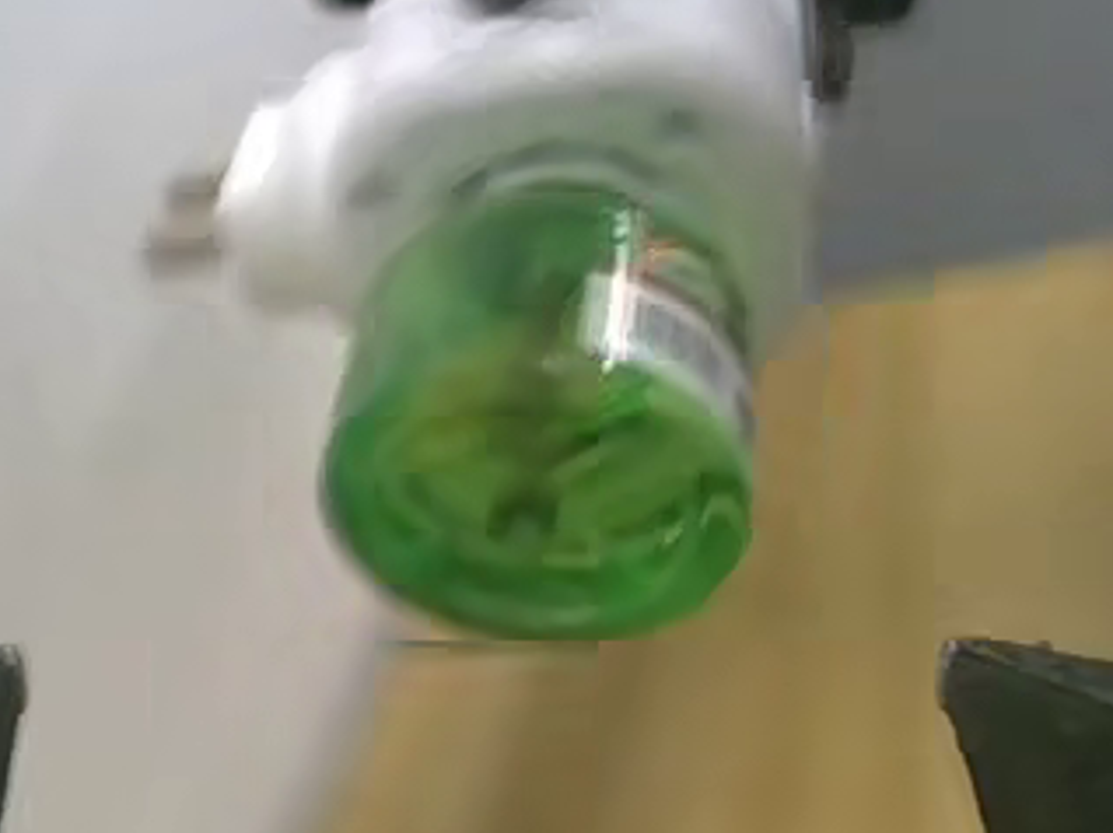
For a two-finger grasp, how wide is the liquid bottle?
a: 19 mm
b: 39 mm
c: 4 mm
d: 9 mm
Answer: b
